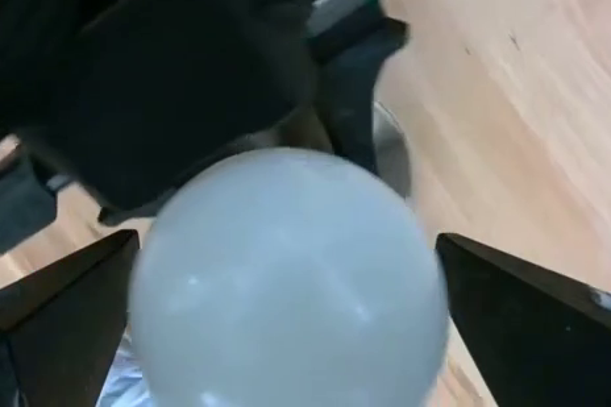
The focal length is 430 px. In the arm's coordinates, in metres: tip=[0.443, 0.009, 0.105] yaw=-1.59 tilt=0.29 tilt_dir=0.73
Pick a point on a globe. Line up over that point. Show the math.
Globe: at (286, 277)
Where the gripper would land: (292, 245)
Gap right in the picture ≈ 0.002 m
Gap up in the picture ≈ 0.004 m
Picture right, in the arm's axes = (cos(yaw), sin(yaw)) = (cos(-1.59), sin(-1.59)) = (-0.019, -1.000)
Picture up, in the arm's axes = (-sin(yaw), cos(yaw)) = (1.000, -0.019)
Move = gap right · picture right + gap up · picture up = 0.002 · (-0.019, -1.000) + 0.004 · (1.000, -0.019) = (0.004, -0.002) m
Target = tip + move = (0.443, 0.009) + (0.004, -0.002) = (0.447, 0.007) m
Distance to move = √(0.004² + (-0.002)²) = 0.004 m
Lined up before the move (within 0.02 m)? 0.004 < 0.02, so yes
